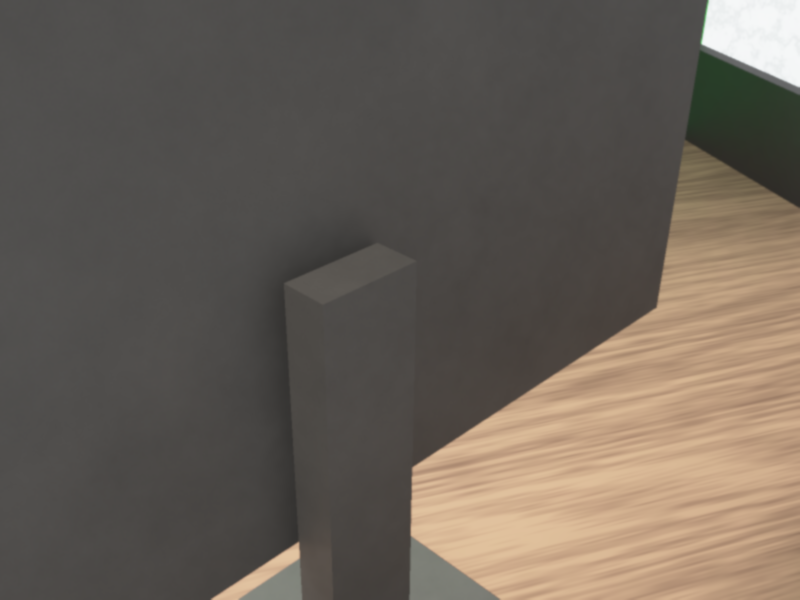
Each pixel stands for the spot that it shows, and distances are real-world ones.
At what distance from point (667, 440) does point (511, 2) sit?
0.435 m

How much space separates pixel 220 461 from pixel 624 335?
0.563m

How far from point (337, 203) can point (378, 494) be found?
5.86 inches

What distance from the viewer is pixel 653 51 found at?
556 millimetres

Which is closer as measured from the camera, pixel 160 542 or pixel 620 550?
pixel 160 542

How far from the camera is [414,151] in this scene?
437mm

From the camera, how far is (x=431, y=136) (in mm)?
441

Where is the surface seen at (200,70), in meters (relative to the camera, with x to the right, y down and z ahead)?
(-0.070, -0.081, 0.339)

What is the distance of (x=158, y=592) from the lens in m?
0.421

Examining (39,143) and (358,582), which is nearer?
(39,143)

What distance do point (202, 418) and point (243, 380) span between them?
0.078 feet

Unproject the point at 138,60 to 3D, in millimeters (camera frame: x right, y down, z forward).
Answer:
(-87, -80, 320)

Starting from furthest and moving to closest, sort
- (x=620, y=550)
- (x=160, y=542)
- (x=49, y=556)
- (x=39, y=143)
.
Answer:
(x=620, y=550) → (x=160, y=542) → (x=49, y=556) → (x=39, y=143)

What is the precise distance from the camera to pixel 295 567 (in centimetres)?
62.9

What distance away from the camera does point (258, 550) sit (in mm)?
460

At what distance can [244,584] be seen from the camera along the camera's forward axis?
0.629 m

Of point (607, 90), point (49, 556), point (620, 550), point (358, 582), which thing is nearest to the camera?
point (49, 556)

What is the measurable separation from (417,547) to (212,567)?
0.759ft

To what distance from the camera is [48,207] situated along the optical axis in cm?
31.6

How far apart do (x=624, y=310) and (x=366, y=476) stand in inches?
10.59

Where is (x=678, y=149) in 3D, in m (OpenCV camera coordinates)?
(0.181, -0.098, 0.623)

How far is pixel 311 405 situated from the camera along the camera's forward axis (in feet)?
1.390
